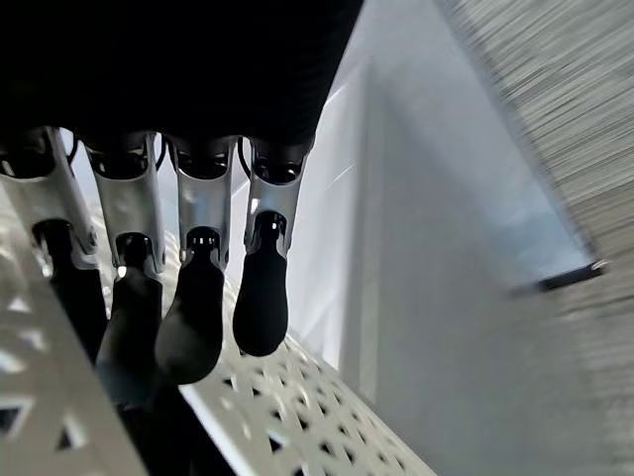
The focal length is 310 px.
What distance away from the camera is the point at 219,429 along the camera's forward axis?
92 mm

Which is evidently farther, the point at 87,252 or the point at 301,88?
the point at 87,252

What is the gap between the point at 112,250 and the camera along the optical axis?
0.088 m

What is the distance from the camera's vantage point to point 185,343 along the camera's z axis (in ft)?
0.220

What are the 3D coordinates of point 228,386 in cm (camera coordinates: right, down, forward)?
(-2.5, 4.5, 10.5)

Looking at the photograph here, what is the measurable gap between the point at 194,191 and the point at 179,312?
0.035 m

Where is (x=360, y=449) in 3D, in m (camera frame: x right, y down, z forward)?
(0.021, 0.071, 0.114)

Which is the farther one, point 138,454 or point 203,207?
point 203,207

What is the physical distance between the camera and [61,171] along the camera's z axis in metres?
0.075

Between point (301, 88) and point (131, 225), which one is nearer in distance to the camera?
point (301, 88)

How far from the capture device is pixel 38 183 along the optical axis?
0.071m

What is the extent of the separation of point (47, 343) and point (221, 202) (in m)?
0.056

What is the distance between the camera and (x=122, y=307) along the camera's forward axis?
0.074 metres

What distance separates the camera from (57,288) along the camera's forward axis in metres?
0.090

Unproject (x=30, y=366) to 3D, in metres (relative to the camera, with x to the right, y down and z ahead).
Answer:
(-0.057, 0.024, 0.066)

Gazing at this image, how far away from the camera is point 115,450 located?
6.2cm

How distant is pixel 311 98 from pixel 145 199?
5.0cm

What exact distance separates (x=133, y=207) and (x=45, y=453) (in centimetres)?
5.3

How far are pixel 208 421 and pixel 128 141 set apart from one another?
0.078 metres

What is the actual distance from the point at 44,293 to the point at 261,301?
2.36 inches

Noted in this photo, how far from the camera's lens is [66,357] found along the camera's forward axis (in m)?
0.071
